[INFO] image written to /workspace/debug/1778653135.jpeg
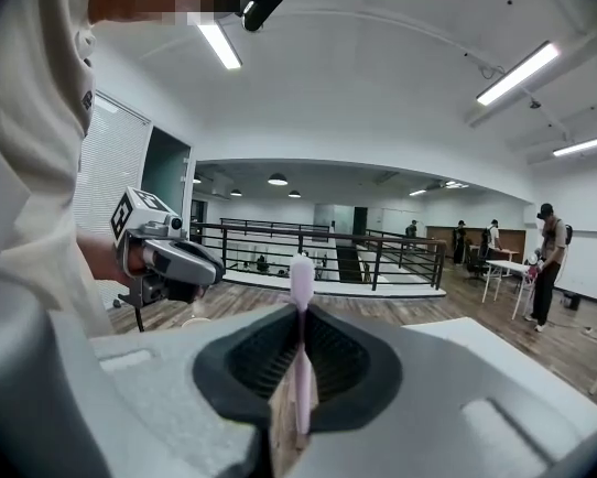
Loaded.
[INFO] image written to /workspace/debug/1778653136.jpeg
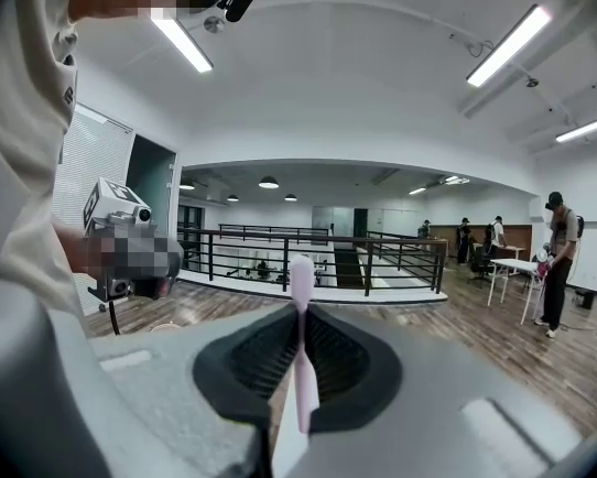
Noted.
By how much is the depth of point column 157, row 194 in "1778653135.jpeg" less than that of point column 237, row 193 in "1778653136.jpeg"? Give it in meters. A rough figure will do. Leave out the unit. 5.2
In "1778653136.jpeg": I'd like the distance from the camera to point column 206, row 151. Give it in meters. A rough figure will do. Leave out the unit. 2.5
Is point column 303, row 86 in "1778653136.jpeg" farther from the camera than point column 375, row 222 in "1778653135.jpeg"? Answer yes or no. No.
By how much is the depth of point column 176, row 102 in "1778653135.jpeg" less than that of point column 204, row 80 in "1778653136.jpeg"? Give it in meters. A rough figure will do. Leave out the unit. 0.4
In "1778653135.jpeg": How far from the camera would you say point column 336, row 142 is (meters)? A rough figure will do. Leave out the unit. 2.3
